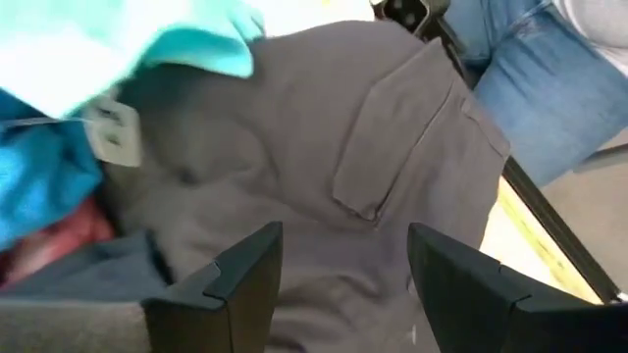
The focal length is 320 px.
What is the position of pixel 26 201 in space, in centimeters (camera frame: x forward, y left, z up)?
(15.0, 13.9, -1.1)

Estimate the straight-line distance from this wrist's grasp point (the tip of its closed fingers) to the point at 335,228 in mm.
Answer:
75

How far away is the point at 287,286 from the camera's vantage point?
15.4 cm

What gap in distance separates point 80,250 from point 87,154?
0.06 meters

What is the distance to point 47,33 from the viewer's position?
0.400 ft

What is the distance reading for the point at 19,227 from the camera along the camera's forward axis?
14.9 centimetres

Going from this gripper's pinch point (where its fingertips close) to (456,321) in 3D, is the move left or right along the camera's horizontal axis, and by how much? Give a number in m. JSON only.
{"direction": "right", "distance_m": 0.023}

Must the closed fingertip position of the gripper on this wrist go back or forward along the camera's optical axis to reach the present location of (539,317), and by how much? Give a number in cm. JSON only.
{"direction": "back", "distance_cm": 5.9}

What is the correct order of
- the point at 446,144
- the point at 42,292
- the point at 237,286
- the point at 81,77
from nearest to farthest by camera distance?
the point at 237,286 → the point at 81,77 → the point at 42,292 → the point at 446,144

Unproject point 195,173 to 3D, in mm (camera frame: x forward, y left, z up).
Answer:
(180, 69, 3)

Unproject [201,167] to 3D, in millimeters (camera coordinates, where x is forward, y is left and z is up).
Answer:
(181, 66, 7)

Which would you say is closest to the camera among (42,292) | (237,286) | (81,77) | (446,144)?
(237,286)

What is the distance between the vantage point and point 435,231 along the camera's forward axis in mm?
93

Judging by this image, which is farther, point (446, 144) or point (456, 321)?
point (446, 144)

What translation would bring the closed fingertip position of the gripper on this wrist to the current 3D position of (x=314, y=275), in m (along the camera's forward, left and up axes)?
(0.045, 0.011, -0.028)

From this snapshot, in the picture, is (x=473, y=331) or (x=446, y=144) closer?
(x=473, y=331)

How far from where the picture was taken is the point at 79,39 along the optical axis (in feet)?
0.40

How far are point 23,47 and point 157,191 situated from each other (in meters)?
0.09

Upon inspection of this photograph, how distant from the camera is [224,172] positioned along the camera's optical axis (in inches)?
7.07

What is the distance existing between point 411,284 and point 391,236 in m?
0.03

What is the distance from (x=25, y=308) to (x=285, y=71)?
0.19m

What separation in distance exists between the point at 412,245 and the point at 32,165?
0.18 meters

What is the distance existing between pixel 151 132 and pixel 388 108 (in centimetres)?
14.8

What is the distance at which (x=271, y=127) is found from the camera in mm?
192

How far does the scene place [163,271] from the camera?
6.49 inches

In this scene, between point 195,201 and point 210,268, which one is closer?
point 210,268

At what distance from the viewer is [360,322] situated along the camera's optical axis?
0.501 feet
